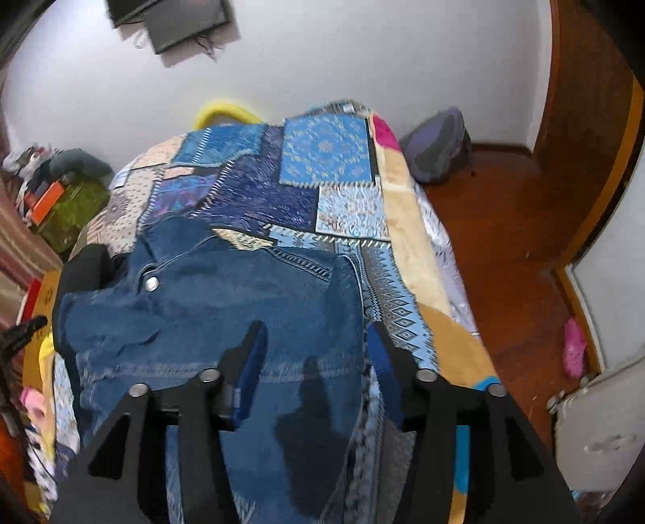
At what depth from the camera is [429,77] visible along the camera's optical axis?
958mm

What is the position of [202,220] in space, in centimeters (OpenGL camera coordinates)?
(-15.4, 6.7, -31.3)

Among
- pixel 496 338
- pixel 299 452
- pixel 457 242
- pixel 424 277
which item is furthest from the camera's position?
pixel 457 242

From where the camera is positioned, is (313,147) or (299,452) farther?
(313,147)

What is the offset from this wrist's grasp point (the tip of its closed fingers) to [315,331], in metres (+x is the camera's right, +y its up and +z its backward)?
(0.000, -0.014, -0.066)

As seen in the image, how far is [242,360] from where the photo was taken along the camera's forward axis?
0.277 ft

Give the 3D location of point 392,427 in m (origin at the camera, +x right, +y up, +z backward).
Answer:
(0.068, -0.137, -0.175)

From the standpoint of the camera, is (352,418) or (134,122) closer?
(352,418)

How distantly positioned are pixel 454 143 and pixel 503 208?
431 mm

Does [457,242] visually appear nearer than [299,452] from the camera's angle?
No

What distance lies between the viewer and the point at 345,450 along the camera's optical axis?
0.144 meters

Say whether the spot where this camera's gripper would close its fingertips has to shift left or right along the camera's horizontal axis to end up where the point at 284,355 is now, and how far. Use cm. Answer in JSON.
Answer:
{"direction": "left", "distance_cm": 2.5}

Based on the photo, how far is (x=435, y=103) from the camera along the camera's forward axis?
3.595ft

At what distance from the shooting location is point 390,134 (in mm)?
550

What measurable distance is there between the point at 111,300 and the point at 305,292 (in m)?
0.321

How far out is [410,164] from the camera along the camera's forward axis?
1086 millimetres

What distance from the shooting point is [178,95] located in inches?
36.74

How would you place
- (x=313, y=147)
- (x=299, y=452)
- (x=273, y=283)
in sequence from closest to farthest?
(x=299, y=452), (x=273, y=283), (x=313, y=147)

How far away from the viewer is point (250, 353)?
0.090 m

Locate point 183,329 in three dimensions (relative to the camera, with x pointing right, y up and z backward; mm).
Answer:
(-145, -67, -241)

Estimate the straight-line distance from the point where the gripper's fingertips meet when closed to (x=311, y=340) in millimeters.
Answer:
64

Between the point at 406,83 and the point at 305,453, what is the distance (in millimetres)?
1520

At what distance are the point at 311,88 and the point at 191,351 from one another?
1.304 metres

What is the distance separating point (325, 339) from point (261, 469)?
0.118 meters

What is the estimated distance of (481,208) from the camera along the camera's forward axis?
1.026 meters

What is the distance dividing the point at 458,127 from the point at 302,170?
0.974 meters

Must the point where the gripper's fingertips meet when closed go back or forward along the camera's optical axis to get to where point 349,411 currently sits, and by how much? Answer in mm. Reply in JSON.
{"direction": "forward", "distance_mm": 28}
